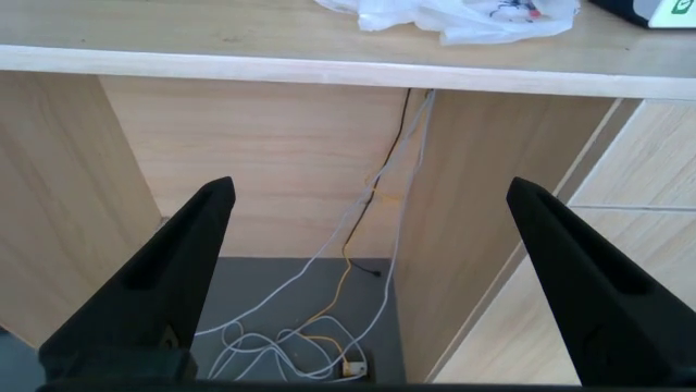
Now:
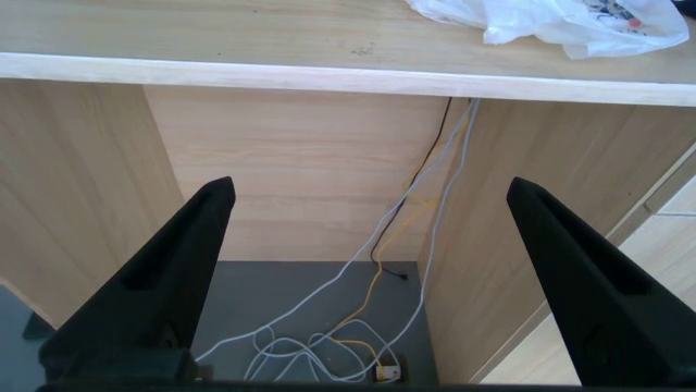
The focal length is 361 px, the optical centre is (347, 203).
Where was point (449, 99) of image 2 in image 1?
[408, 91]
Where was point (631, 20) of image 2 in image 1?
[533, 10]
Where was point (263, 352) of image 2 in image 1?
[231, 347]
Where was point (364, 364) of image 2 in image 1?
[331, 359]
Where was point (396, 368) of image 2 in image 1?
[363, 364]
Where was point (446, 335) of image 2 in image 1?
[411, 332]
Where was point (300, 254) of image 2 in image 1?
[273, 250]
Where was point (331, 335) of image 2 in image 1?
[299, 331]
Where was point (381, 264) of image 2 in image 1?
[349, 260]
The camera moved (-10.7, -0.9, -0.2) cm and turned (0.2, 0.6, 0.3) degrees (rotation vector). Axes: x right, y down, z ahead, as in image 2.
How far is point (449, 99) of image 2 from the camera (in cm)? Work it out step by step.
Match in image 1: (408, 91)
Lens distortion: small
Corrected for the turn = (408, 91) rotated by (-0.2, -0.6, -0.3) degrees = (403, 92)
Shift in x = 403 - 449 = -46 px
Pixels from centre = 403 - 347 = 56 px
Depth = (focal length × move right - pixels from centre × move ahead) / shift = (361 × (-10.7) - 56 × (-0.2)) / (-46) = (-3862.7 - (-11.2)) / (-46) = -3851.5 / (-46) = 83.7 cm
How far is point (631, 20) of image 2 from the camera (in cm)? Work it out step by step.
Match in image 1: (533, 10)
Lens distortion: small
Corrected for the turn = (533, 10) rotated by (-0.2, -0.6, -0.3) degrees = (527, 12)
Shift in x = 527 - 631 = -104 px
Pixels from centre = 527 - 347 = 180 px
Depth = (focal length × move right - pixels from centre × move ahead) / shift = (361 × (-10.7) - 180 × (-0.2)) / (-104) = (-3862.7 - (-36)) / (-104) = -3826.7 / (-104) = 36.8 cm
